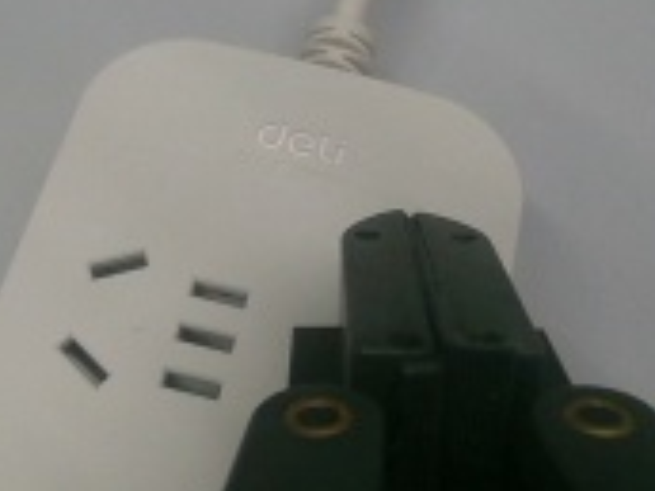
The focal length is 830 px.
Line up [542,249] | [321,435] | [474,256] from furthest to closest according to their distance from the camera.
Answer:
[542,249], [474,256], [321,435]

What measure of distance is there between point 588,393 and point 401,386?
1.7 centimetres

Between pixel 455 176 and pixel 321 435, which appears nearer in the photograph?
pixel 321 435

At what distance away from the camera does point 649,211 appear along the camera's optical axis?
0.161m

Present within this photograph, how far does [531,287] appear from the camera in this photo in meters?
0.152

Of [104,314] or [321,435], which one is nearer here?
[321,435]

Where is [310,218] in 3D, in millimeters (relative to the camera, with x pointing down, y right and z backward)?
(-4, -2, -120)

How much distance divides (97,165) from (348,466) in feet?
0.234

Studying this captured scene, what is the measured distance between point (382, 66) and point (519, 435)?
0.108 meters

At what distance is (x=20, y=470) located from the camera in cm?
10.3

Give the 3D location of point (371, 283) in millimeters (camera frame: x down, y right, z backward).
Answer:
(4, 4, -86)

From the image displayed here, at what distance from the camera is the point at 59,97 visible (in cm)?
15.6

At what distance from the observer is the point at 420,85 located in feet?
0.546

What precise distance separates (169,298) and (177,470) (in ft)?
0.075

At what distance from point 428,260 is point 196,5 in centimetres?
10.0

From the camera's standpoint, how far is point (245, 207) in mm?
120

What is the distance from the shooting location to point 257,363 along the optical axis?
0.111m

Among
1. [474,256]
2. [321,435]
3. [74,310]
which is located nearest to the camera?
[321,435]

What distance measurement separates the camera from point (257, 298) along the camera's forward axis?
114 mm

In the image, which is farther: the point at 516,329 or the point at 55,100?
the point at 55,100

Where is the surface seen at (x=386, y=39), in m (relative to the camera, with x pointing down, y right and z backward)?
(-0.042, 0.012, -0.170)

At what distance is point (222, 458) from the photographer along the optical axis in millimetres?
106
